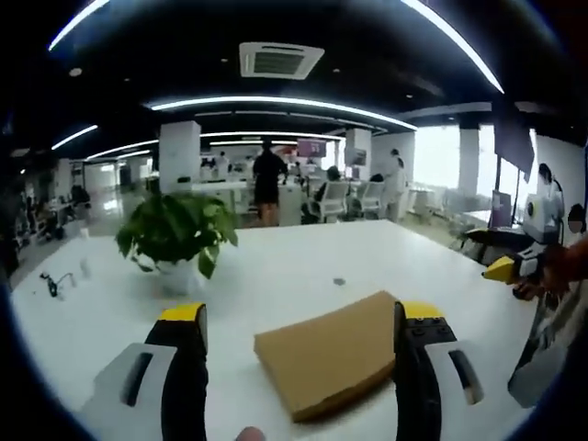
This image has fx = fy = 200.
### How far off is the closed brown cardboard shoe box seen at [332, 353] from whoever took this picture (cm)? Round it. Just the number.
24

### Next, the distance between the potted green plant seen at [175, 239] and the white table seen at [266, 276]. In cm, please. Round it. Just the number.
33

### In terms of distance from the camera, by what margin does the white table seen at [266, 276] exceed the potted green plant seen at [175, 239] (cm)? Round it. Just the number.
24

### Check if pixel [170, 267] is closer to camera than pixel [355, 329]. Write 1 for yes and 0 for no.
0

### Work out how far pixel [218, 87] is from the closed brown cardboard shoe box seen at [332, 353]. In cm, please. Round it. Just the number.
401

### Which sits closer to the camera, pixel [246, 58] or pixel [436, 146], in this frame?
pixel [246, 58]

